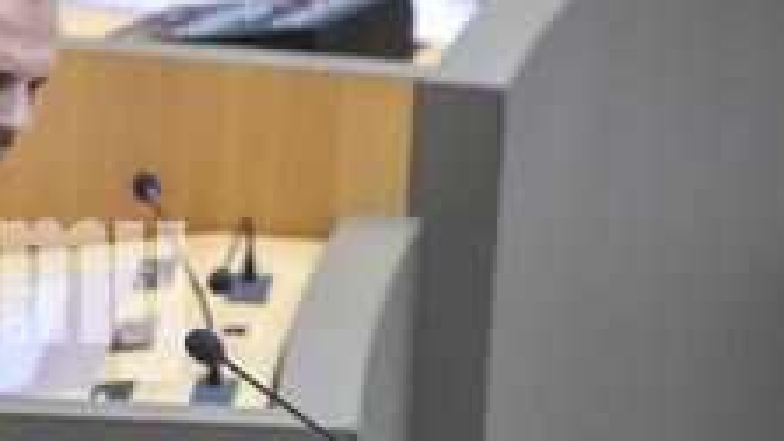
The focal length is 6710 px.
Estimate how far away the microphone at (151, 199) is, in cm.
858.6
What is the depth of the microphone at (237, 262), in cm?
835.2
